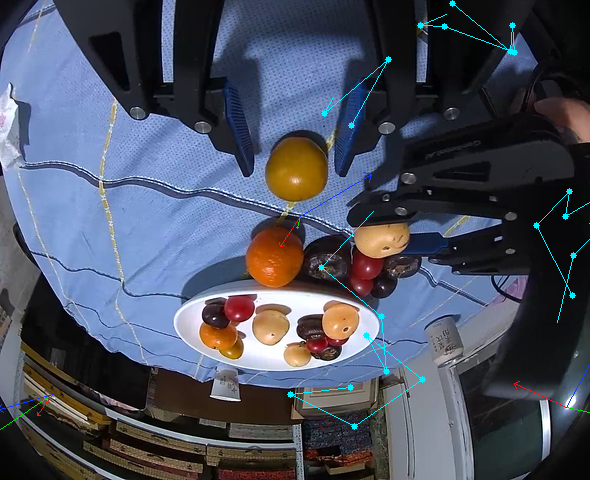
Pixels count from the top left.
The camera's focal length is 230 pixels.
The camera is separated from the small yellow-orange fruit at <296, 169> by 0.111 m.
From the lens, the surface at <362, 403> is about 1.182 m away.
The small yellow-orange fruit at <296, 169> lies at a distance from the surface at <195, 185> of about 0.082 m.
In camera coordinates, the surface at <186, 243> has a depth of 0.186 m.
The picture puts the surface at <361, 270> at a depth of 0.185 m.
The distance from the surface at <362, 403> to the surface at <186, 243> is 1.667 m.
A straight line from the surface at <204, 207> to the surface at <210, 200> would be 0.008 m long.
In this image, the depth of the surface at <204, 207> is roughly 0.164 m.
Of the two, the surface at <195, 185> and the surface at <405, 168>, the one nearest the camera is the surface at <405, 168>.
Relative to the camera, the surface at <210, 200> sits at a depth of 0.161 m.
